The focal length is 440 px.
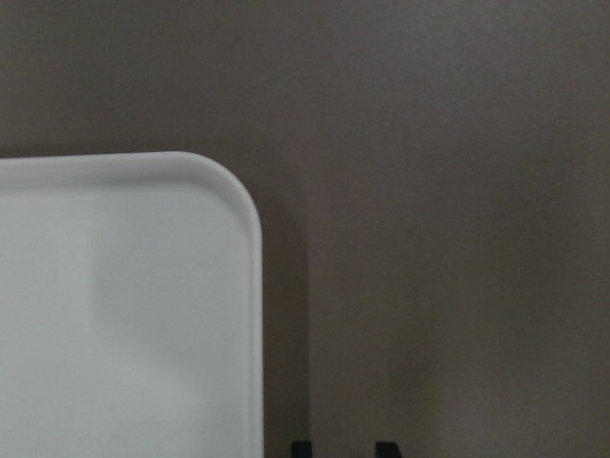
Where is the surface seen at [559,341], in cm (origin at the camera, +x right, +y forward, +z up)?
(10.1, 17.5, -4.5)

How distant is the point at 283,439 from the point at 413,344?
0.220 feet

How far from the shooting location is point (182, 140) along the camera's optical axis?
190 mm

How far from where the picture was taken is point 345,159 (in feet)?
0.60

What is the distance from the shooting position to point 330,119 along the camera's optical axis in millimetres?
184

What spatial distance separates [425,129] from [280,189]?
0.211ft

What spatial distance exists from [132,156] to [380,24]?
116 mm

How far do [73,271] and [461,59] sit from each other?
0.19 metres

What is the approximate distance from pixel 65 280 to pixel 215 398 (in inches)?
3.27

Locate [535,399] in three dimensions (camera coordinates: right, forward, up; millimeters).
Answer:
(92, 176, -69)

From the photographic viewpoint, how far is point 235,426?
184mm

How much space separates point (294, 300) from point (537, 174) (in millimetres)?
110

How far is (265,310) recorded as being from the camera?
0.18 m

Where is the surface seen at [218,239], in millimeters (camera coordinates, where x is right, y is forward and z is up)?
(-37, 184, -5)

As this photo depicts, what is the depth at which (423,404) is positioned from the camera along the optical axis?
7.09 inches

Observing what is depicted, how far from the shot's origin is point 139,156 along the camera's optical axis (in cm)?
18.1

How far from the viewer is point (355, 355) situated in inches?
7.18

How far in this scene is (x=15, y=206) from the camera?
0.636ft
